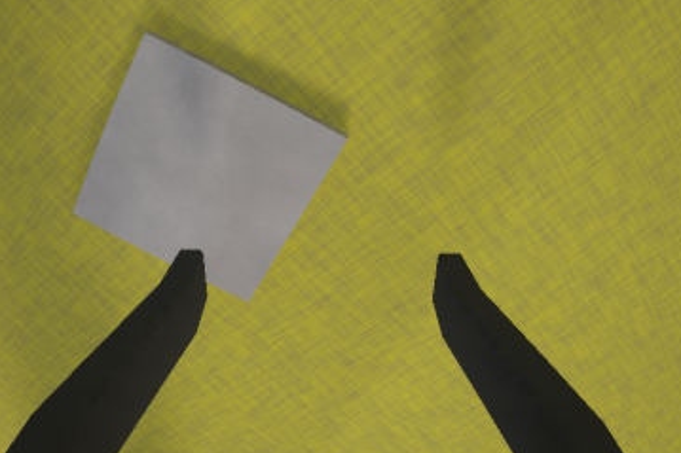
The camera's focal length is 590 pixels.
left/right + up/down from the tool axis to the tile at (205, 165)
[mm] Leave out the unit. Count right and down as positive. [-37, -27]
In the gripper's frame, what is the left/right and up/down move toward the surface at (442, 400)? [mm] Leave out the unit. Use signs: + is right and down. [51, 76]
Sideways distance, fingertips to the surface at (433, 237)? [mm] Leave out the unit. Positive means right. 38
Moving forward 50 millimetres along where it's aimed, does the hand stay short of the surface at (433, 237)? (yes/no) no
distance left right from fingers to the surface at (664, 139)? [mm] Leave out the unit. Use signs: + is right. 118
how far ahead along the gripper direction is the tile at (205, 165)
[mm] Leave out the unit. 23
